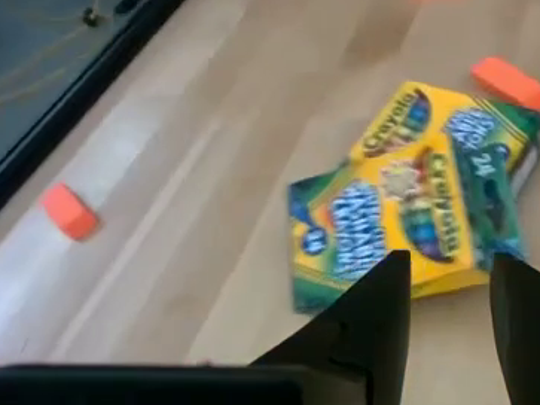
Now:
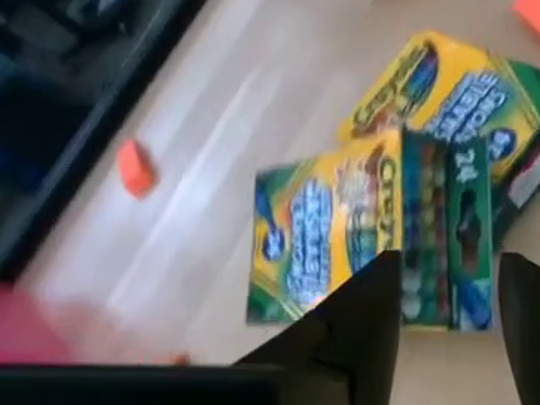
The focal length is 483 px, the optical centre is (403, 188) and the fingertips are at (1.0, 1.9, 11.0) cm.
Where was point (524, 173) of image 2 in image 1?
[519, 171]
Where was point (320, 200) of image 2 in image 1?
[365, 196]
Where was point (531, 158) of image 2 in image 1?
[522, 161]
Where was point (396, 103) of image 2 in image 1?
[400, 132]
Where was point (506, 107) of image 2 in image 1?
[497, 130]
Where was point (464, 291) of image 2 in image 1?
[500, 247]
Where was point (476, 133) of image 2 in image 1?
[477, 147]
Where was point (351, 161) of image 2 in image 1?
[395, 162]
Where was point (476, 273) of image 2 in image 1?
[506, 234]
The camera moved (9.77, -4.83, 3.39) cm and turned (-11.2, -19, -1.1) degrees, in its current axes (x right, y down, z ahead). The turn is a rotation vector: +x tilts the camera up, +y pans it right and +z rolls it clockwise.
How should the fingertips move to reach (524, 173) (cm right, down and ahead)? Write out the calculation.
Same point in image 1: (519, 171)
Lens distortion: small
Corrected for the turn = (519, 171) rotated by (11.2, 19, 1.1) degrees = (719, 68)
Shift in x = 719 - 524 = 195 px
Pixels from centre = 719 - 403 = 316 px
Depth = (focal length * move right - pixels from centre * move ahead) / shift = (483 * 9.77 - 316 * 3.39) / 195 = (4718.91 - 1071.24) / 195 = 3647.67 / 195 = 18.7 cm
Right of the camera = (x - centre x) * depth / focal length = (524 - 403) * 18.7 / 483 = 4.7 cm
Down from the camera = (y - centre y) * depth / focal length = (173 - 188) * 18.7 / 483 = -0.6 cm
Offset = (right, down, depth) - fingertips = (4.7, -0.6, 18.7) - (1.0, 1.9, 11.0) = (3.7, -2.5, 7.7) cm
Would closing now pinch that exact spot? no
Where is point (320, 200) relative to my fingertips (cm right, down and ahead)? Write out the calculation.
Same point in image 1: (365, 196)
Lens distortion: small
Corrected for the turn = (365, 196) rotated by (11.2, 19, 1.1) degrees = (530, 99)
Shift in x = 530 - 320 = 210 px
Pixels from centre = 530 - 403 = 127 px
Depth = (focal length * move right - pixels from centre * move ahead) / shift = (483 * 9.77 - 127 * 3.39) / 210 = (4718.91 - 430.53) / 210 = 4288.38 / 210 = 20.4 cm
Right of the camera = (x - centre x) * depth / focal length = (320 - 403) * 20.4 / 483 = -3.5 cm
Down from the camera = (y - centre y) * depth / focal length = (200 - 188) * 20.4 / 483 = 0.5 cm
Offset = (right, down, depth) - fingertips = (-3.5, 0.5, 20.4) - (1.0, 1.9, 11.0) = (-4.5, -1.4, 9.4) cm
Would closing now pinch that exact spot? no
